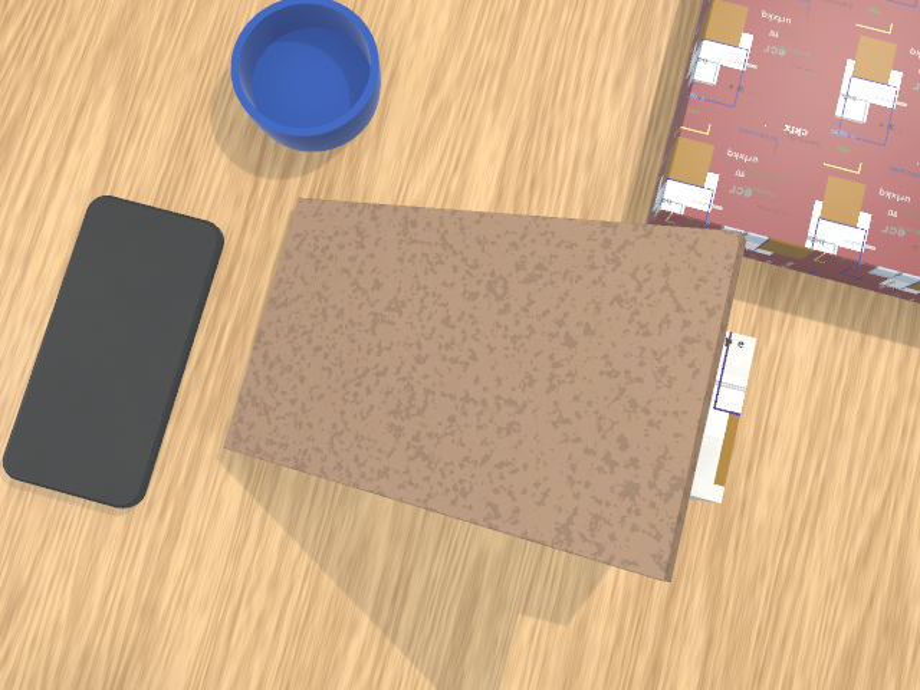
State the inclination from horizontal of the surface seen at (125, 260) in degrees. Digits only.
0
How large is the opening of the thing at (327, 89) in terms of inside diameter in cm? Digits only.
6.7
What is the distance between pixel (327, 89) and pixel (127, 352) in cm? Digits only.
17.3
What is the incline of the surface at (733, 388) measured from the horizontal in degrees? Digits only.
0
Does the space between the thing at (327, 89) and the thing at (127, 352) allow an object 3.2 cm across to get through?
Yes
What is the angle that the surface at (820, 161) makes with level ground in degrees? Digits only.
0
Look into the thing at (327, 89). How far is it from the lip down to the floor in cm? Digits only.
2.2
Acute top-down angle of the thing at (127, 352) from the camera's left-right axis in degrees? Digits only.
75
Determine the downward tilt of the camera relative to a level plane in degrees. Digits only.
82
